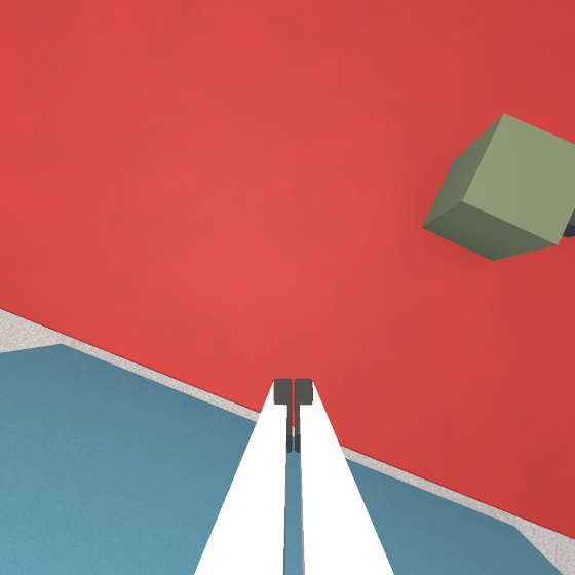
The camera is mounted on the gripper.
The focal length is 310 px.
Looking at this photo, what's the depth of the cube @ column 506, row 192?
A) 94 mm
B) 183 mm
B)
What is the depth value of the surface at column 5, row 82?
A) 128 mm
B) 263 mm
B)
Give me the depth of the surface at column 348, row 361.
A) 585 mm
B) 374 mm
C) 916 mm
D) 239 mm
D)
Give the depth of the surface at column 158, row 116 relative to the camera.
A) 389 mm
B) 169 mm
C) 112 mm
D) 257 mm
D)
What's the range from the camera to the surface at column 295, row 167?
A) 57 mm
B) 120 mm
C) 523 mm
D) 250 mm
D)
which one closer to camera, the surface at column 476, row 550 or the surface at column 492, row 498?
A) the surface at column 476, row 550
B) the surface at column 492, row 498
B)
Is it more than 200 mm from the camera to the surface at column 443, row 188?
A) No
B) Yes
B)
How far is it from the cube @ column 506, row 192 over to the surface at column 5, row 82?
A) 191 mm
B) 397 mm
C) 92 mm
B)
